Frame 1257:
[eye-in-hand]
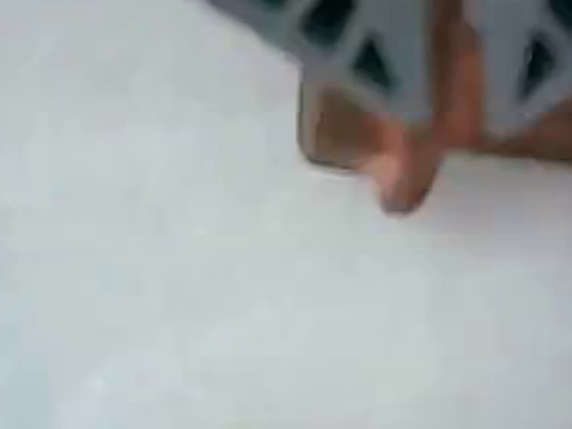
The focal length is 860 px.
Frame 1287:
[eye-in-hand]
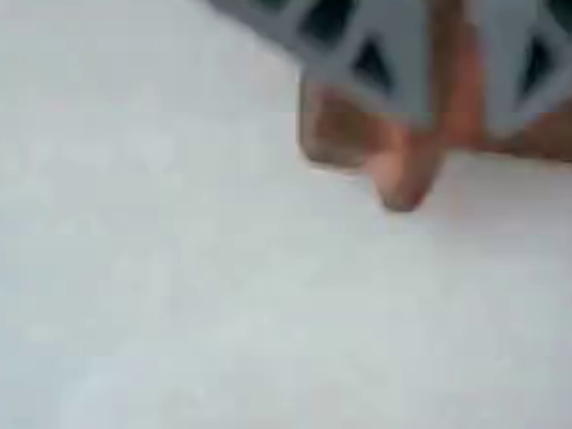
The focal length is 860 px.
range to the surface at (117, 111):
17 cm
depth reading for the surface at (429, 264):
17 cm
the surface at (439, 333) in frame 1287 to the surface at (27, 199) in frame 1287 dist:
8 cm
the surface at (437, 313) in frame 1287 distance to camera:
16 cm
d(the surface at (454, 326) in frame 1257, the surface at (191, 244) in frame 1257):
5 cm
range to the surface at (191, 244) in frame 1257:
16 cm
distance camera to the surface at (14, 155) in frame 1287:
16 cm
